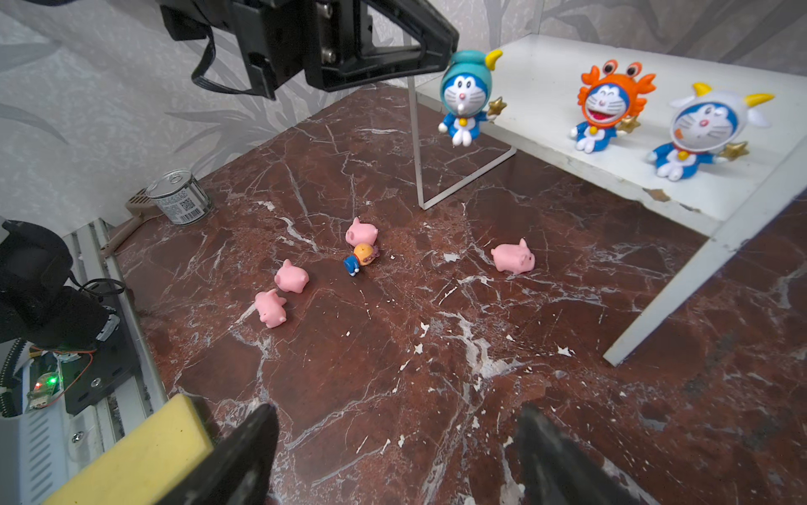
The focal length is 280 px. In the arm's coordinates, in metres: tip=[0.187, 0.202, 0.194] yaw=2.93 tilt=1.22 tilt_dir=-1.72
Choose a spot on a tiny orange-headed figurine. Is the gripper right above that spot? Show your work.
Tiny orange-headed figurine: at (360, 258)
Going straight down, the gripper lands at: (429, 488)
Offset right in the picture ≈ -0.067 m
Offset up in the picture ≈ 0.223 m
Picture right, in the arm's axes = (cos(yaw), sin(yaw)) = (cos(2.93), sin(2.93)) = (-0.978, 0.210)
Picture up, in the arm's axes = (-sin(yaw), cos(yaw)) = (-0.210, -0.978)
Move = offset right × picture right + offset up × picture up = -0.067 × (-0.978, 0.210) + 0.223 × (-0.210, -0.978) = (0.019, -0.232) m
Goal = tip + move = (0.187, 0.202) + (0.019, -0.232) = (0.206, -0.030) m
Length of the move = √(0.019² + (-0.232)²) = 0.233 m
Lined up (within 0.02 m)? 0.233 ≥ 0.02, so no
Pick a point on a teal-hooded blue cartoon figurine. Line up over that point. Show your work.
Teal-hooded blue cartoon figurine: at (465, 98)
Going straight down, the gripper lands at: (429, 488)
Offset right in the picture ≈ 0.048 m
Offset up in the picture ≈ 0.139 m
Picture right, in the arm's axes = (cos(yaw), sin(yaw)) = (cos(2.93), sin(2.93)) = (-0.978, 0.210)
Picture up, in the arm's axes = (-sin(yaw), cos(yaw)) = (-0.210, -0.978)
Move = offset right × picture right + offset up × picture up = 0.048 × (-0.978, 0.210) + 0.139 × (-0.210, -0.978) = (-0.076, -0.126) m
Goal = tip + move = (0.187, 0.202) + (-0.076, -0.126) = (0.111, 0.076) m
Length of the move = √((-0.076)² + (-0.126)²) = 0.147 m
Already lined up (within 0.02 m)? 0.147 ≥ 0.02, so no
